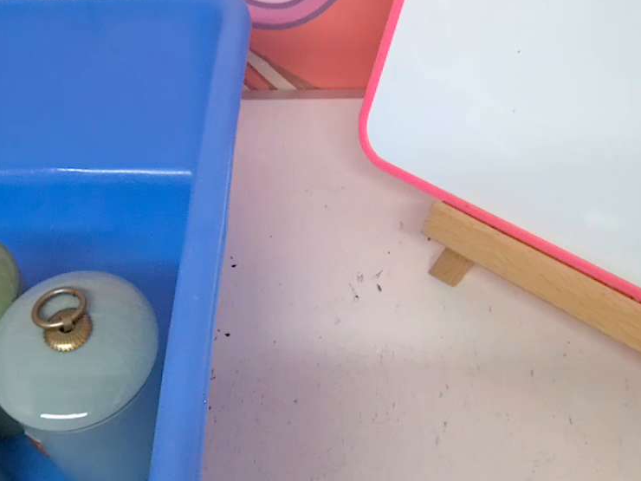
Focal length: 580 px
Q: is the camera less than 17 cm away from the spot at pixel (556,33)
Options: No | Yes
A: No
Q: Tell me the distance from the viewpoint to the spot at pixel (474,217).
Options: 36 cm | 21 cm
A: 36 cm
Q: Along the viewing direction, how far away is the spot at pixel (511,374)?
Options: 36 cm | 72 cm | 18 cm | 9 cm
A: 36 cm
